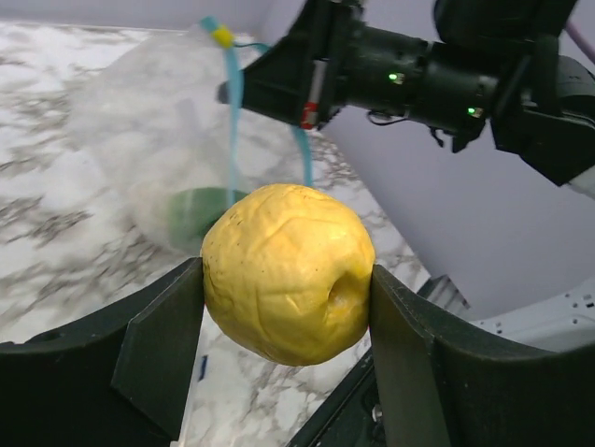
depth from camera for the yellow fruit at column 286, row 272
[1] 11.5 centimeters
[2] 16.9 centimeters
1
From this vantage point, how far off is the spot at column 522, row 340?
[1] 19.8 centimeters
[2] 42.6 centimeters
2
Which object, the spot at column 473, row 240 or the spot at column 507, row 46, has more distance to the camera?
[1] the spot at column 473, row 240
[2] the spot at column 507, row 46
1
